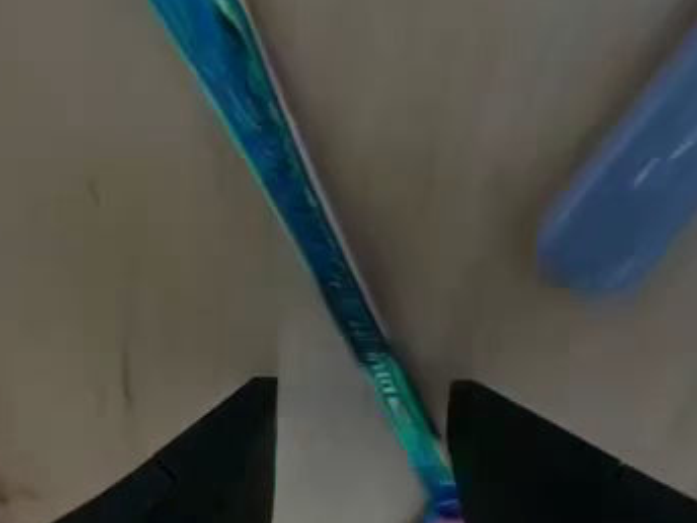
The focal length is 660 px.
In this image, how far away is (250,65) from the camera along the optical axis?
0.091 meters

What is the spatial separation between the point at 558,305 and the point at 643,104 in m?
0.032

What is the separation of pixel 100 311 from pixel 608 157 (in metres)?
0.080

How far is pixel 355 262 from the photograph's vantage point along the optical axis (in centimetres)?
10.2

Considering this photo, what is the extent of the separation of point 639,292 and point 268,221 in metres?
0.060

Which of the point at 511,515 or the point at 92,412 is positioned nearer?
the point at 511,515

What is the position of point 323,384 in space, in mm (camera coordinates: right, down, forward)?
(-4, 21, 109)

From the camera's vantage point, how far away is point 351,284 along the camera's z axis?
0.102 meters

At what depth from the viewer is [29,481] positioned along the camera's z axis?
112mm

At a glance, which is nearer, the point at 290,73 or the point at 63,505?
the point at 290,73

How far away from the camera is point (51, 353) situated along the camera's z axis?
0.105m

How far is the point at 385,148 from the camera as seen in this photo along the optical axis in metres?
0.097

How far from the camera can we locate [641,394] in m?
0.113

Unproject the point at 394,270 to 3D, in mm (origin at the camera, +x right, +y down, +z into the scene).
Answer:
(7, 2, 103)

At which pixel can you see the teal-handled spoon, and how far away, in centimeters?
[272, 175], 9.6 centimeters

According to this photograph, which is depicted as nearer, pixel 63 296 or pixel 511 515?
pixel 511 515

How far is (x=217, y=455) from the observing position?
0.243 feet
